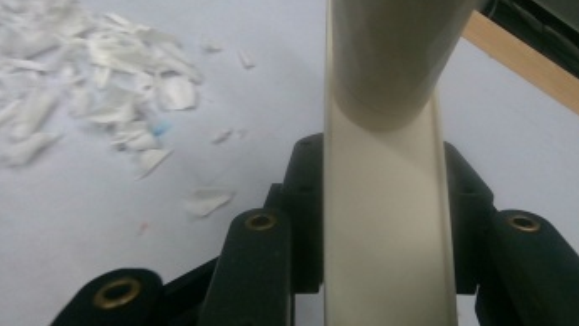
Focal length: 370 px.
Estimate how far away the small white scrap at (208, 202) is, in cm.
19.4
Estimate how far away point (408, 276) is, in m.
0.073
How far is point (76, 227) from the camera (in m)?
0.175
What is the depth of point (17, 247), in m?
0.164
